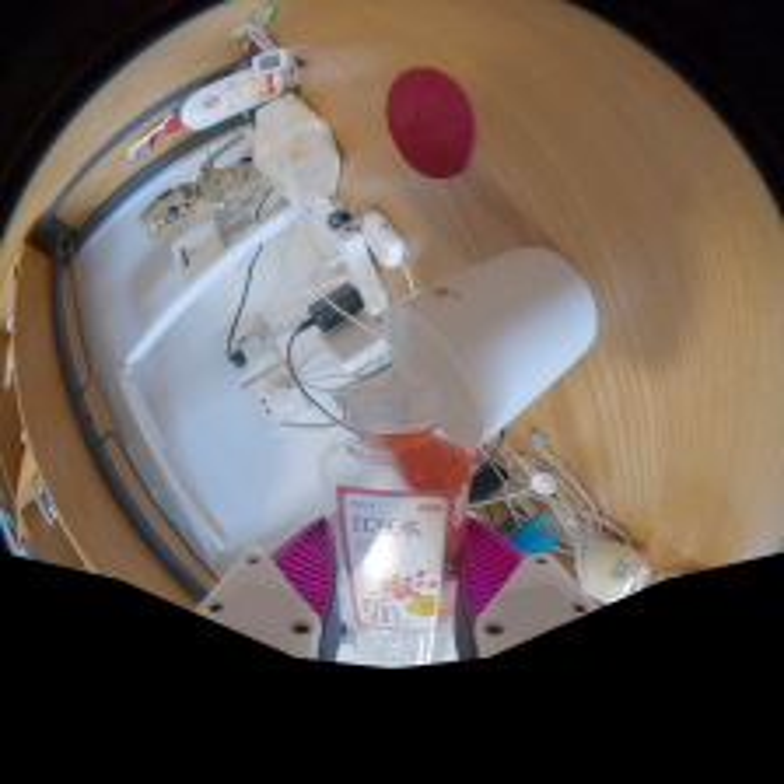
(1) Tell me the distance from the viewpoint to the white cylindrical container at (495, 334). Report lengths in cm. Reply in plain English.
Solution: About 10.9 centimeters from the camera.
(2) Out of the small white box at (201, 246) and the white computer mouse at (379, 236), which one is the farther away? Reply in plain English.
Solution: That's the small white box.
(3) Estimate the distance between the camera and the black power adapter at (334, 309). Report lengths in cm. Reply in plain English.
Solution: It's 37.0 centimeters away.
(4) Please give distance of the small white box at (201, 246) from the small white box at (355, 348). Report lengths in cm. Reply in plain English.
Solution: Close to 30.2 centimeters.
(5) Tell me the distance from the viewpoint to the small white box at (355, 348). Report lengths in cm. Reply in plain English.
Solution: It's about 35.6 centimeters away.
